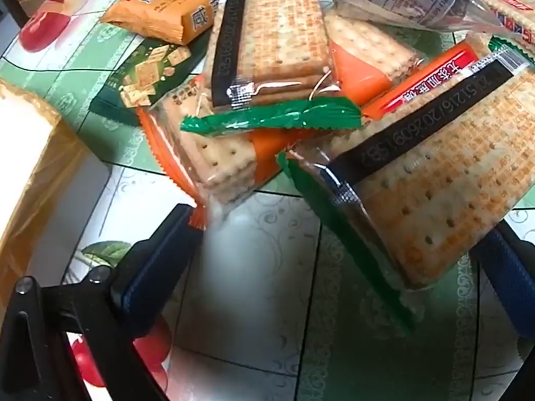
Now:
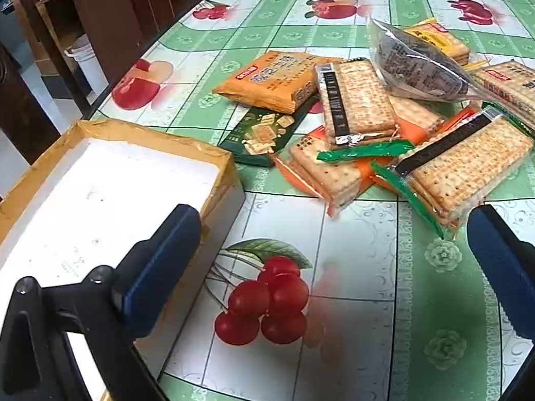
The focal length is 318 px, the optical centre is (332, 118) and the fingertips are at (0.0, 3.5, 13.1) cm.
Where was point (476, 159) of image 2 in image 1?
[489, 155]
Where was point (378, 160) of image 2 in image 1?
[288, 141]
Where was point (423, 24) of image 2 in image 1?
out of view
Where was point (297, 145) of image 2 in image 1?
[173, 97]
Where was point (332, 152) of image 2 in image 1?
[204, 117]
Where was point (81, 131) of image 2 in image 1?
out of view
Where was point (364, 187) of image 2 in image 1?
[268, 176]
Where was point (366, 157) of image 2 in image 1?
[267, 129]
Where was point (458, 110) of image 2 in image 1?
[449, 46]
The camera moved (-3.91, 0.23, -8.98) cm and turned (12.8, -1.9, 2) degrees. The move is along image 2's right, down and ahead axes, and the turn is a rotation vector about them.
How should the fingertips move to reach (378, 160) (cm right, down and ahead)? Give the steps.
Same point in image 1: (288, 141)
Lens distortion: small
With the camera's turn undone = (288, 141) rotated by (-12.8, 1.9, -2) degrees = (299, 216)
Disparity in x = 299 − 378 = -79 px
Pixels from centre = 299 − 332 = -33 px
Depth = (focal length × move right − pixels from centre × move ahead) ÷ disparity = (318 × (-3.91) − (-33) × (-8.98)) ÷ (-79) = (-1243.38 − 296.34) ÷ (-79) = -1539.72 ÷ (-79) = 19.5 cm
Right of the camera = (x − centre x) × depth ÷ focal length = (378 − 332) × 19.5 ÷ 318 = 2.8 cm
Down from the camera = (y − centre y) × depth ÷ focal length = (160 − 118) × 19.5 ÷ 318 = 2.6 cm
Offset = (right, down, depth) − fingertips = (2.8, 2.6, 19.5) − (0.0, 3.5, 13.1) = (2.8, -0.9, 6.4) cm
If I closed now, would that point be between the fingertips? no
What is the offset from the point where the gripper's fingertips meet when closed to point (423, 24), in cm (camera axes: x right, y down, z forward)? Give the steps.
Same point in image 1: out of view, so can't triangulate
Depth ≈ 33.4 cm
Right of the camera ≈ 10.2 cm
Down from the camera ≈ -10.5 cm
Offset = (right, down, depth) − fingertips = (10.2, -10.5, 33.4) − (0.0, 3.5, 13.1) = (10.2, -14.0, 20.3) cm
If I closed now, would that point be between the fingertips? no
